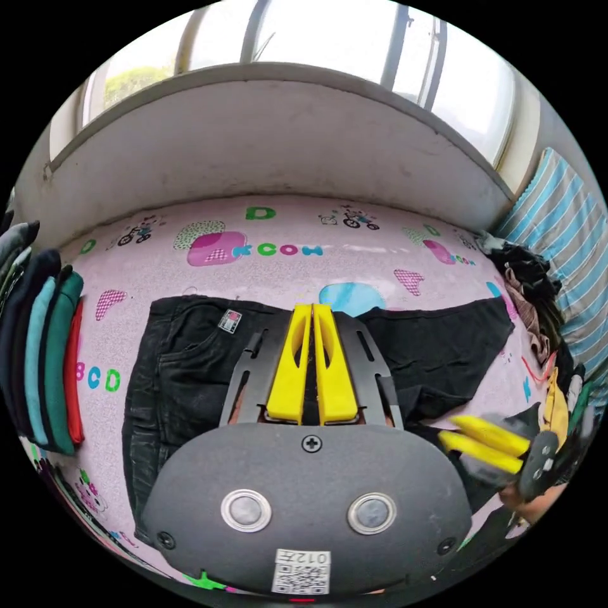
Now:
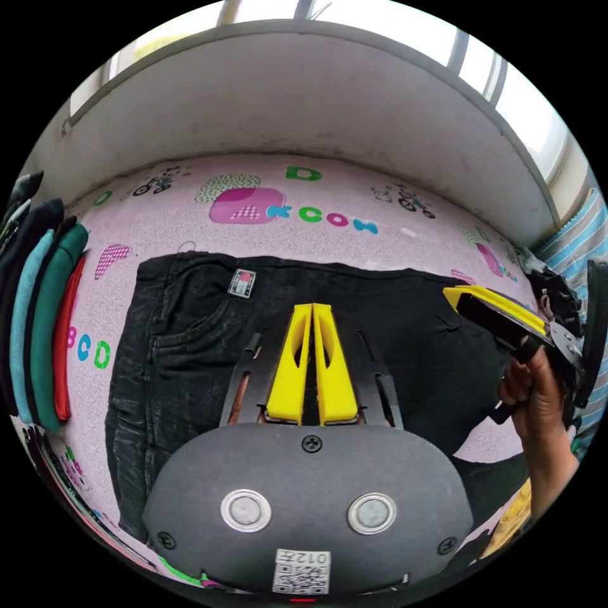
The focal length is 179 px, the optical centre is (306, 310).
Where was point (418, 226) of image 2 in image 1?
[361, 240]
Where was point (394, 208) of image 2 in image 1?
[339, 229]
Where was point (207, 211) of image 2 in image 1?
[185, 257]
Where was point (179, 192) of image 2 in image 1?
[159, 241]
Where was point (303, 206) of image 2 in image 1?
[260, 243]
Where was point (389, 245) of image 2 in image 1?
[333, 262]
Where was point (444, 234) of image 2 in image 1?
[388, 241]
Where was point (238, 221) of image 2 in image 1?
[211, 263]
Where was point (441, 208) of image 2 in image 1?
[387, 217]
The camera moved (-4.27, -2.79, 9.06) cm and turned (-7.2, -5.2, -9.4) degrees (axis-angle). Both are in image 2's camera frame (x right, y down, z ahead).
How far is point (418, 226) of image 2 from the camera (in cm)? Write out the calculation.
Same point in image 1: (361, 240)
Lens distortion: too large to triangulate
Estimated depth ≈ 41.8 cm
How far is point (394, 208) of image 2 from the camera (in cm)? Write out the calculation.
Same point in image 1: (339, 229)
Lens distortion: too large to triangulate
Estimated depth ≈ 43.6 cm
